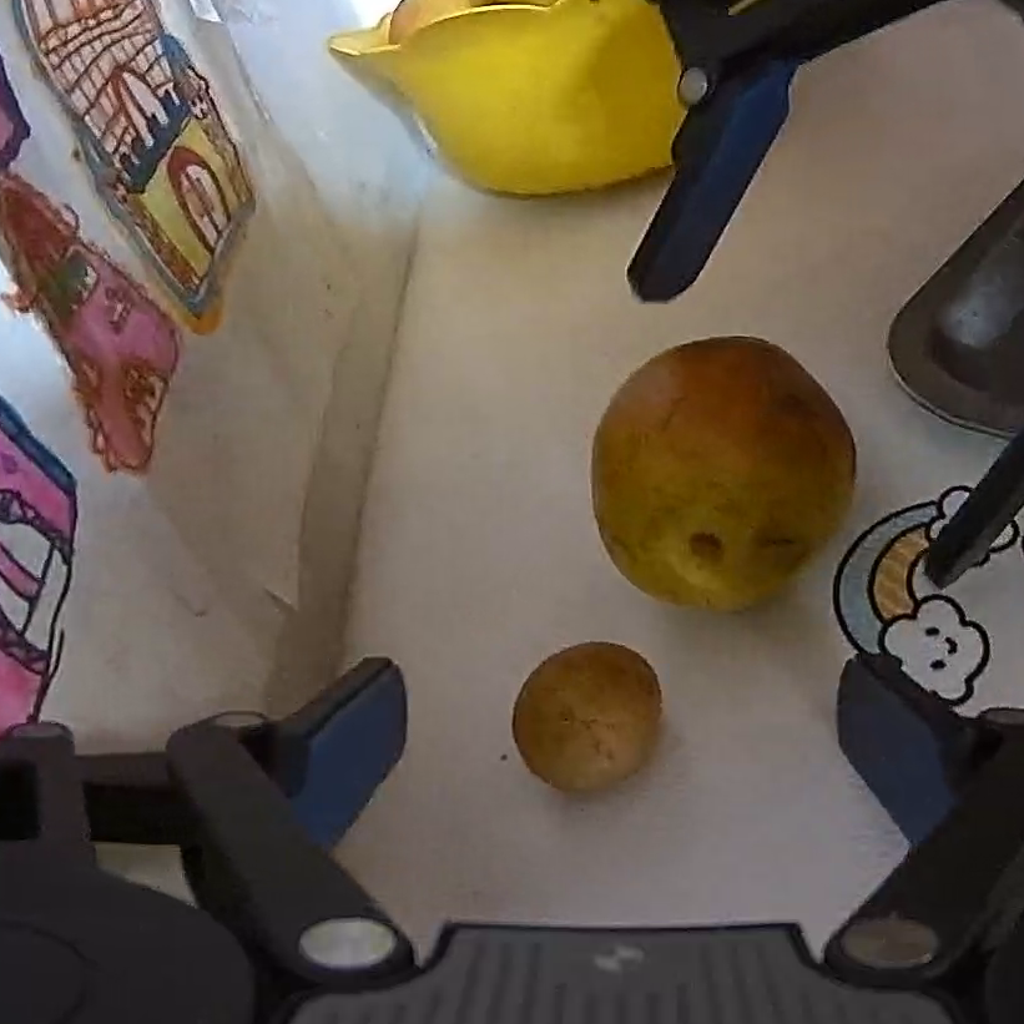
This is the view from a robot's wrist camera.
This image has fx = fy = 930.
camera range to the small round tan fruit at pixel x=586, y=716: 0.157 metres
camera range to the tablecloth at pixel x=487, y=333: 0.322 metres
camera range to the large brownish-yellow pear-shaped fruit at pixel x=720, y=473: 0.159 metres
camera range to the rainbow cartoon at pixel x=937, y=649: 0.166 metres
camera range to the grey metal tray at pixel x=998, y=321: 0.229 metres
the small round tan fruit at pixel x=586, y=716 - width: 0.027 metres
